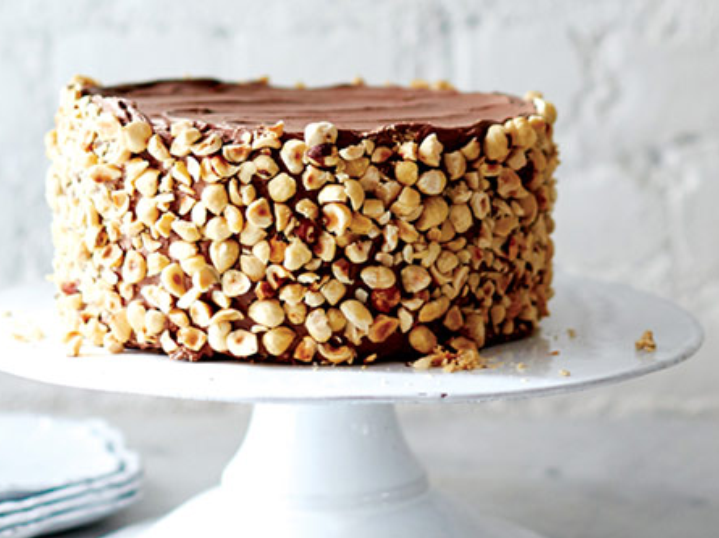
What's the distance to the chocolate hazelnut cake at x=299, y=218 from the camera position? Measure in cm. It's 90.9 cm away.
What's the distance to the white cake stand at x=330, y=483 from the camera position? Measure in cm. It's 99.6 cm away.
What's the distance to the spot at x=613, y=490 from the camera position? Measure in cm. It's 119.7 cm away.
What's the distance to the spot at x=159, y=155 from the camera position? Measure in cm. It's 91.9 cm away.
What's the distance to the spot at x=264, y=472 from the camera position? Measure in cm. It's 100.3 cm away.
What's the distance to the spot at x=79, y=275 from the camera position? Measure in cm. It's 95.8 cm away.
